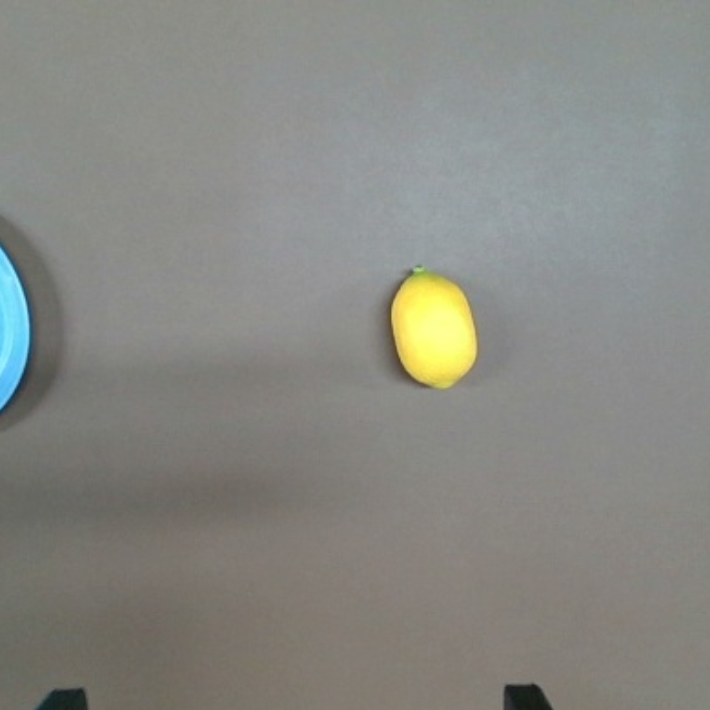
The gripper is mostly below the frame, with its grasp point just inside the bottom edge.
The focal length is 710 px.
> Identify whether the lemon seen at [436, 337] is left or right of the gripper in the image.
Right
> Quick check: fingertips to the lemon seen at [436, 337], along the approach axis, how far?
0.358 m
